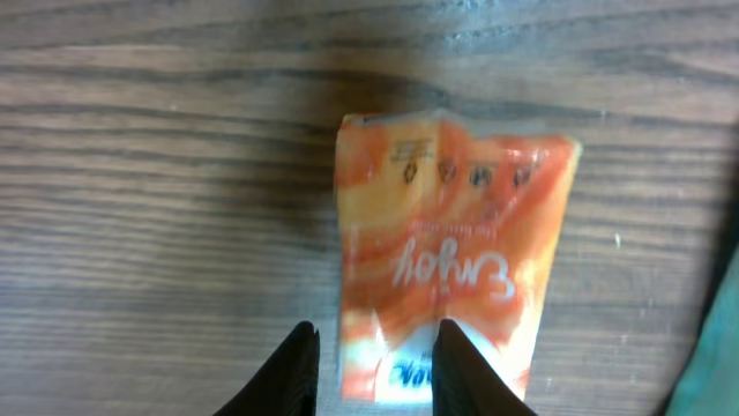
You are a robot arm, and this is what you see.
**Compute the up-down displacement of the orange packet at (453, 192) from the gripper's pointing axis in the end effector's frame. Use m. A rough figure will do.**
Up 0.04m

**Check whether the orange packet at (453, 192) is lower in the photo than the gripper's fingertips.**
No

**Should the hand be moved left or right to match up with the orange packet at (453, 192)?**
Right

